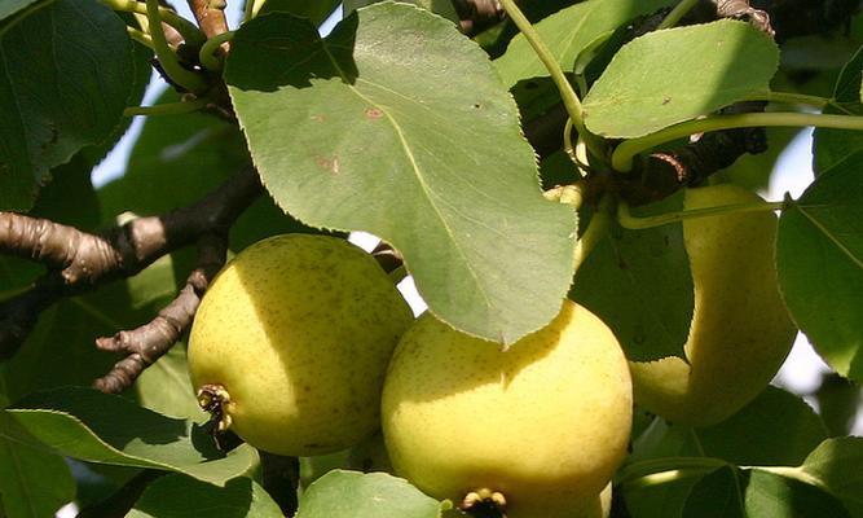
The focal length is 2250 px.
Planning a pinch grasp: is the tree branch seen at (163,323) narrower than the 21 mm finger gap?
Yes

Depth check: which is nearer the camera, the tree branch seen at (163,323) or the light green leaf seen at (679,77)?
Looks like the light green leaf.

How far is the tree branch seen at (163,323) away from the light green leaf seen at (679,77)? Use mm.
186 mm

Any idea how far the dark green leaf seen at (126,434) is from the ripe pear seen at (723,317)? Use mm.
The distance is about 191 mm.

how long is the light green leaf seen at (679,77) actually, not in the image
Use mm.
It's about 53 mm long.

